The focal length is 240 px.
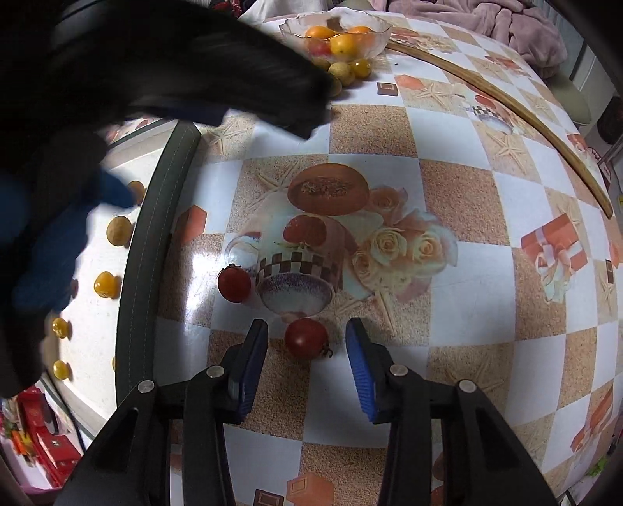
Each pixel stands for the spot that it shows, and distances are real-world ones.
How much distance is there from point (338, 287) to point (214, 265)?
0.268 feet

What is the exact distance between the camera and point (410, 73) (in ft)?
0.580

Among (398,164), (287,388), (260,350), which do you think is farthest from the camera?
(398,164)

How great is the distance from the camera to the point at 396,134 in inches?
6.14

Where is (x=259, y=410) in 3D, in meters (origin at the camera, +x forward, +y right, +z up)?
(0.122, -0.028, -0.086)

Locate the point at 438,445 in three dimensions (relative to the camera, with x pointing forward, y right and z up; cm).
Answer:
(9.6, 8.0, -10.8)

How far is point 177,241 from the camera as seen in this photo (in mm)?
162

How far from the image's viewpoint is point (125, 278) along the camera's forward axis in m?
0.119

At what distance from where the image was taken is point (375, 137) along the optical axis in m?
0.158

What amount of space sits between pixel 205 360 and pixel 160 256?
8.2 centimetres

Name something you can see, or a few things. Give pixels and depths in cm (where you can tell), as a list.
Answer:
- long wooden stick (510, 102)
- dark red cherry tomato (307, 338): 11.3 cm
- longan (119, 231): 15.0 cm

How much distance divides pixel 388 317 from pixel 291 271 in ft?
0.203

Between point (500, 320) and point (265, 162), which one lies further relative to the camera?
point (265, 162)

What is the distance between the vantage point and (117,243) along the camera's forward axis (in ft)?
0.499

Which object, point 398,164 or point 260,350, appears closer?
point 260,350

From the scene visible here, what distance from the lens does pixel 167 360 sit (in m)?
0.139

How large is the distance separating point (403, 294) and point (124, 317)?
0.170 m

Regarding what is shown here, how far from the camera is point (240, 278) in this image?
130 millimetres
